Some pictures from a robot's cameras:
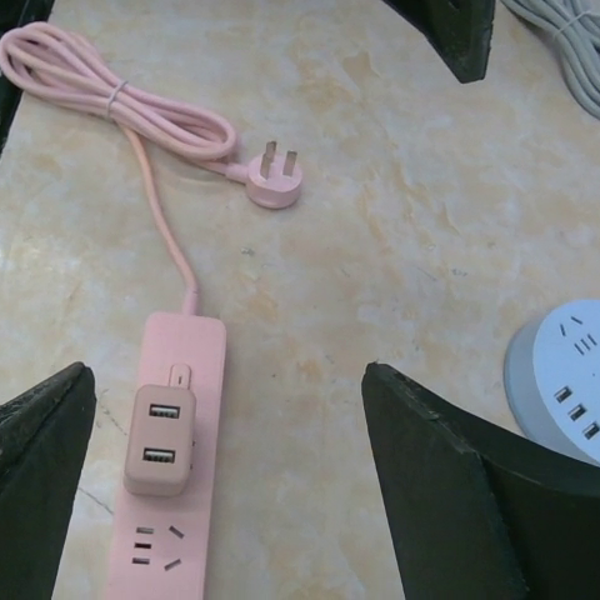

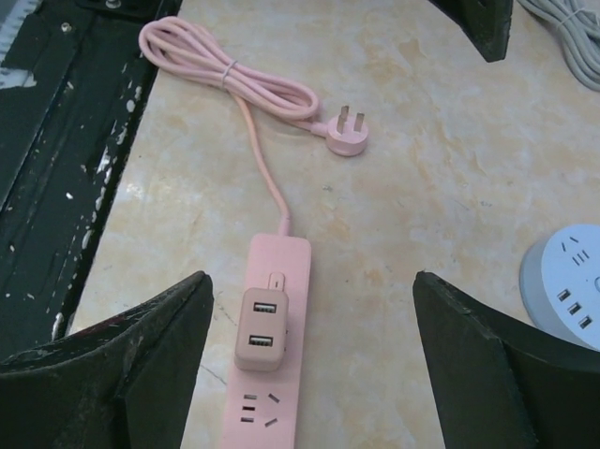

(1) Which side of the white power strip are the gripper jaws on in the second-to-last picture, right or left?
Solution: Left
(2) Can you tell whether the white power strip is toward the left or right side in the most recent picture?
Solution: Right
